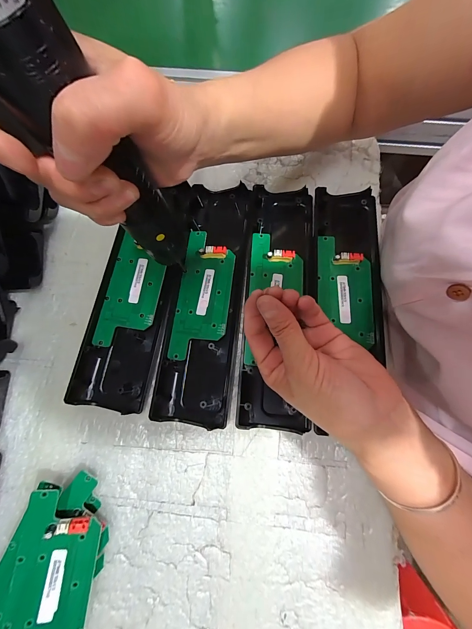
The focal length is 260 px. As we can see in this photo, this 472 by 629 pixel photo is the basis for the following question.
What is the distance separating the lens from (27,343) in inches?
10.83

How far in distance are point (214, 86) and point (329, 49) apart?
0.141 m

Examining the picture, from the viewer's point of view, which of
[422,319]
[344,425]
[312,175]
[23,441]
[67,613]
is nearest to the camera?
[344,425]

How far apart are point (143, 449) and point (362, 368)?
20.5cm

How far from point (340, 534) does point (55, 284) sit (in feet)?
1.195

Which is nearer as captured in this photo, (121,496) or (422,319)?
(422,319)

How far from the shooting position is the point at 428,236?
0.532 ft

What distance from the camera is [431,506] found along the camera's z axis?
171 millimetres

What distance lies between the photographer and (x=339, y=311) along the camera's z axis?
0.861ft

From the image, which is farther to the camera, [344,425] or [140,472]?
[140,472]

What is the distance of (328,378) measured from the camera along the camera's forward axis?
0.164m

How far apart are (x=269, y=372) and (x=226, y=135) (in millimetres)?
169

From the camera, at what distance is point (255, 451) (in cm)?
24.9

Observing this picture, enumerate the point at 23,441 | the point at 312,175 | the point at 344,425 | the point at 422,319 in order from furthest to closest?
the point at 312,175, the point at 23,441, the point at 422,319, the point at 344,425

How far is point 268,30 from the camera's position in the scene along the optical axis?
703mm

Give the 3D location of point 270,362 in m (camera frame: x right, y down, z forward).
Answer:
(0.026, 0.035, 0.202)

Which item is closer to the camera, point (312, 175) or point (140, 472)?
point (140, 472)

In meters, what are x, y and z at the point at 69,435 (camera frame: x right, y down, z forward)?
(-0.158, 0.113, 0.257)

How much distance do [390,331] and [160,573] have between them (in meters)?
0.295

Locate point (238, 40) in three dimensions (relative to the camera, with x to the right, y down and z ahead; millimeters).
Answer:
(5, -797, 725)

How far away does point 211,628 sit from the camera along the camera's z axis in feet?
0.734

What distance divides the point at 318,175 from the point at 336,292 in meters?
0.149

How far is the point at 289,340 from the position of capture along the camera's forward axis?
6.84 inches
